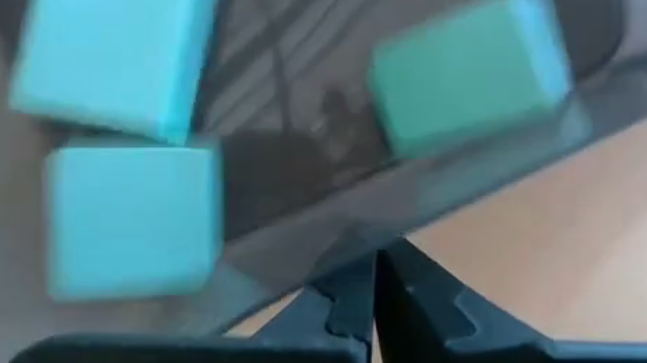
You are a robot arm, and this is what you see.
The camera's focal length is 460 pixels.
depth to the point at (606, 221):
14.9 cm
camera range to the point at (450, 109):
12.0 cm
the point at (131, 132) vs the point at (459, 326) farther:
the point at (131, 132)
range to the point at (443, 82):
12.0 cm
the point at (128, 217) observed depth:
10.5 cm
